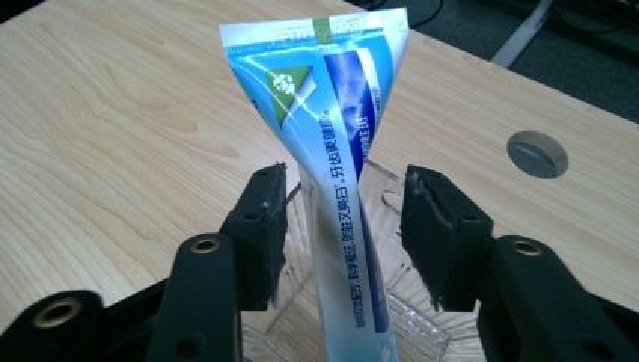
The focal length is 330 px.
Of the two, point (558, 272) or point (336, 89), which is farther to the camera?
point (336, 89)

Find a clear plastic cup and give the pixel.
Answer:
[406, 317]

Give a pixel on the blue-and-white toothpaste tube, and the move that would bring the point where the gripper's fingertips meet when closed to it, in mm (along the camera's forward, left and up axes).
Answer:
[332, 142], offset (-11, 5, 18)

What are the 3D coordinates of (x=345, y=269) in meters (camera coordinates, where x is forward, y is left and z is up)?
(0.093, -0.008, -0.025)

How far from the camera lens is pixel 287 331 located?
211mm

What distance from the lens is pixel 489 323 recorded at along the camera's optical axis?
2.76 inches

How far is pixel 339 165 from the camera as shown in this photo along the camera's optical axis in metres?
0.10

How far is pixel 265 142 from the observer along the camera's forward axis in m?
0.28

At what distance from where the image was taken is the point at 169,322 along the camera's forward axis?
0.165 feet

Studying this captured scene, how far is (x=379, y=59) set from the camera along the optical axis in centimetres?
9.6

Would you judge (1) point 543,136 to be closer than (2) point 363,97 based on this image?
No

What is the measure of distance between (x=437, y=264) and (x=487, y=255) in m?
0.01

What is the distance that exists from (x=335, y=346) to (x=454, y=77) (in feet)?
0.96

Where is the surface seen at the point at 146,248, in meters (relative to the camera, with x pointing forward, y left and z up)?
(0.239, 0.126, -0.049)

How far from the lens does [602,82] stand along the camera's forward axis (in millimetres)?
1208

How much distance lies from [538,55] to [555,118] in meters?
1.26

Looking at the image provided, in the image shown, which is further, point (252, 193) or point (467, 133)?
point (467, 133)

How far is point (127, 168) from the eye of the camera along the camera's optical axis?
0.27 meters

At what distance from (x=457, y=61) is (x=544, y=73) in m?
1.18
